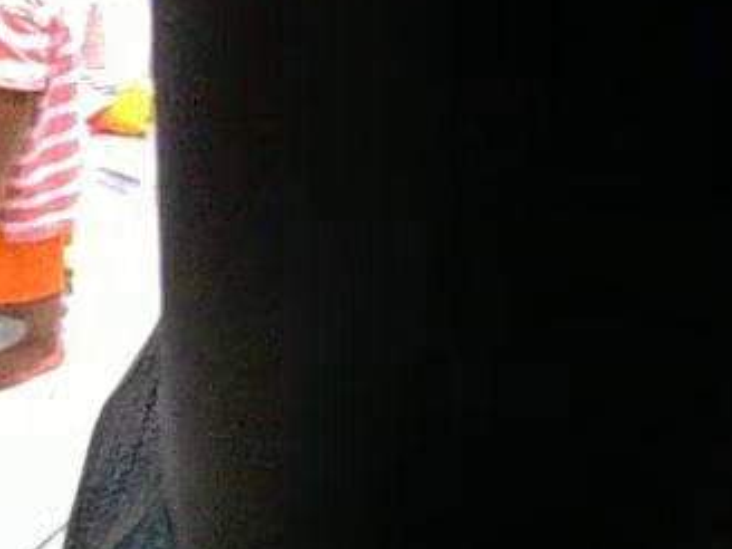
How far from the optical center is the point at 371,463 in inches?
2.71

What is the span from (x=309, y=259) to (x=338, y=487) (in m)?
0.018

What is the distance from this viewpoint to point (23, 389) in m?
1.225

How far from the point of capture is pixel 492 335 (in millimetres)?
63

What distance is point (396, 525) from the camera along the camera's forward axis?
71 mm

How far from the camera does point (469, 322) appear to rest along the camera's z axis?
0.205 ft

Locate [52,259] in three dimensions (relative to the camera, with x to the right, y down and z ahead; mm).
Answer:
(-402, -19, 1140)

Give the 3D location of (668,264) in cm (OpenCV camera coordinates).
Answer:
(1.9, -0.1, 6.0)

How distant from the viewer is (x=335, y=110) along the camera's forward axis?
0.058m

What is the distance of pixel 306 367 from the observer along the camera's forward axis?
0.067m

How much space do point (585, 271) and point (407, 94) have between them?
1.6 centimetres

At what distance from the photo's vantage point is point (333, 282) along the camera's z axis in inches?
2.49

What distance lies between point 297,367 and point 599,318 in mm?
21

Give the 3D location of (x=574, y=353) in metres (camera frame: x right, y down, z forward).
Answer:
(0.014, 0.005, 0.063)

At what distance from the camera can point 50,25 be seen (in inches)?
37.23
